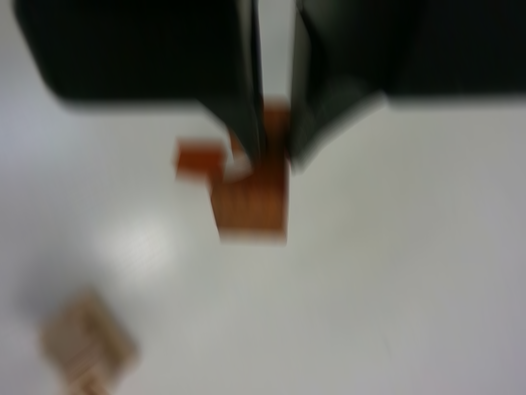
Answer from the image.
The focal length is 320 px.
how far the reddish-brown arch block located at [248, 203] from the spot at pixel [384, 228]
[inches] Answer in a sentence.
The real-world distance between the reddish-brown arch block located at [248, 203] and the spot at pixel [384, 228] is approximately 10.5 inches.
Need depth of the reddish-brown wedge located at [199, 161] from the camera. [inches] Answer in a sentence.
Measured from the camera, the reddish-brown wedge located at [199, 161] is 11.4 inches away.
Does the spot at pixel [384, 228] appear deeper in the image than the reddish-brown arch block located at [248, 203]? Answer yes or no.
Yes.
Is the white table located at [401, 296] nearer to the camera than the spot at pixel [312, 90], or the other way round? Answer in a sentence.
When the spot at pixel [312, 90] and the white table located at [401, 296] are compared by distance to the camera, the closer is the spot at pixel [312, 90].
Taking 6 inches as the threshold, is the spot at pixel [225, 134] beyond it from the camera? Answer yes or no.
Yes.
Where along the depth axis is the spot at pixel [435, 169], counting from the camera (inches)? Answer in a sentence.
From where the picture was taken, the spot at pixel [435, 169] is about 14.5 inches away.
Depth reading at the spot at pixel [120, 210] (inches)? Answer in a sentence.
From where the picture was taken, the spot at pixel [120, 210] is about 11.6 inches away.
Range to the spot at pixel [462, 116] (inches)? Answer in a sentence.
The estimated depth of the spot at pixel [462, 116] from the camera is 15.0 inches.
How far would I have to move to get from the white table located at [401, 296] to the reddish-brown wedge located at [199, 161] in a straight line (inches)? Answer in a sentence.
The straight-line distance between the white table located at [401, 296] and the reddish-brown wedge located at [199, 161] is 10.2 inches.
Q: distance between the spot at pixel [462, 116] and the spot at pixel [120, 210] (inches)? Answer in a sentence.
Measured point to point, the spot at pixel [462, 116] and the spot at pixel [120, 210] are 15.5 inches apart.
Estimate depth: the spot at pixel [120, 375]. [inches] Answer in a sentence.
The spot at pixel [120, 375] is at a depth of 11.1 inches.
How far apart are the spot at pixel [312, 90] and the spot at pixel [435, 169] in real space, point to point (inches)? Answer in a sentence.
The distance of the spot at pixel [312, 90] from the spot at pixel [435, 169] is about 13.8 inches.
